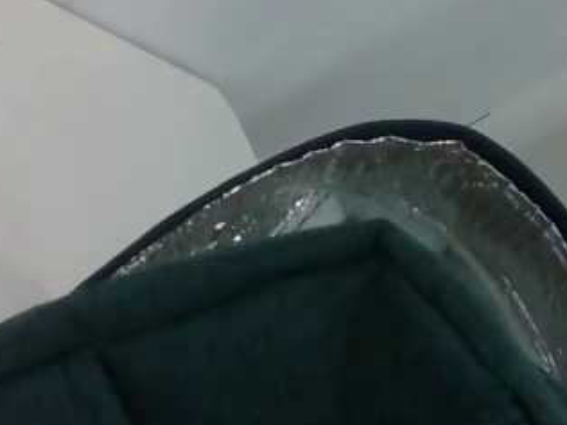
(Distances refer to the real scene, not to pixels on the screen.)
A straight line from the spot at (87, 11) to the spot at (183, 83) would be 12.7 cm long.
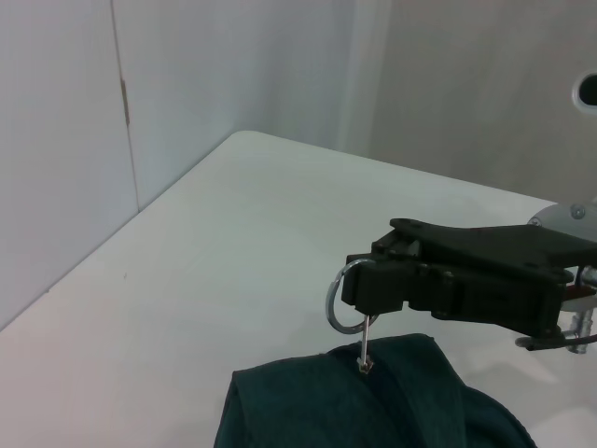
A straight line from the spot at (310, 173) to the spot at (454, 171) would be 82.3 cm long.
